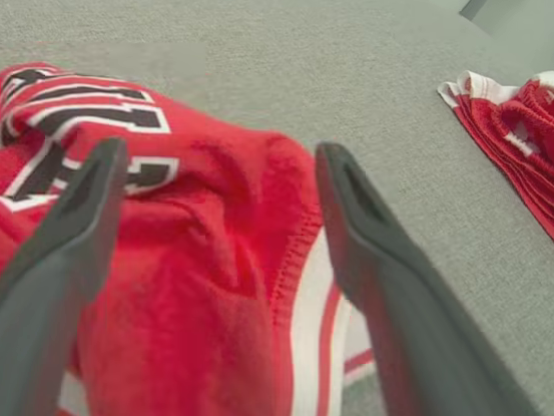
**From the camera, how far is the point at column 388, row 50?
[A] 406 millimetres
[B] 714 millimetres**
A

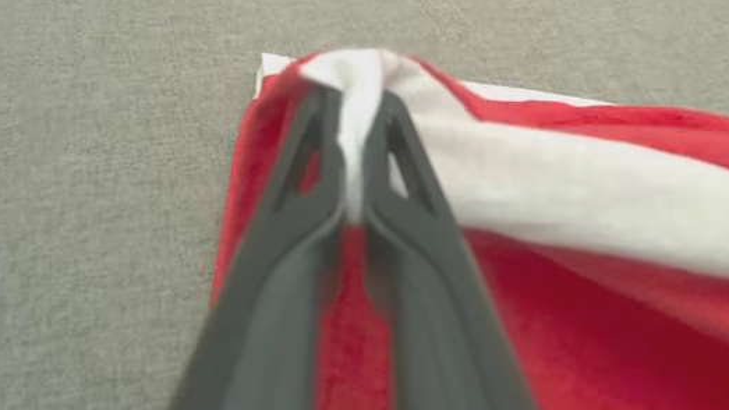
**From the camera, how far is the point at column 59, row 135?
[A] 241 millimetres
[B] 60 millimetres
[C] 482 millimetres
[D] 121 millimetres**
A

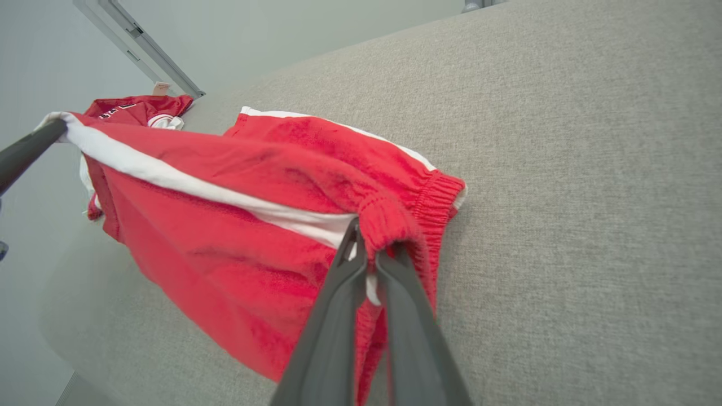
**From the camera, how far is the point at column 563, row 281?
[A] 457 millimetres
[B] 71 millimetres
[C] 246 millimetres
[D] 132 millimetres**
D

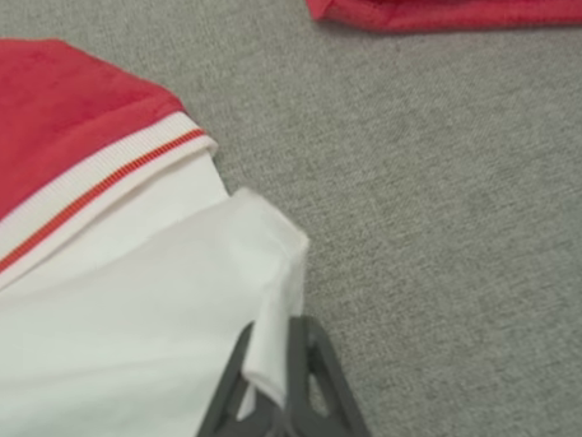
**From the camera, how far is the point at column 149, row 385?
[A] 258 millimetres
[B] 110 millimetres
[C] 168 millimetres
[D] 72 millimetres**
B

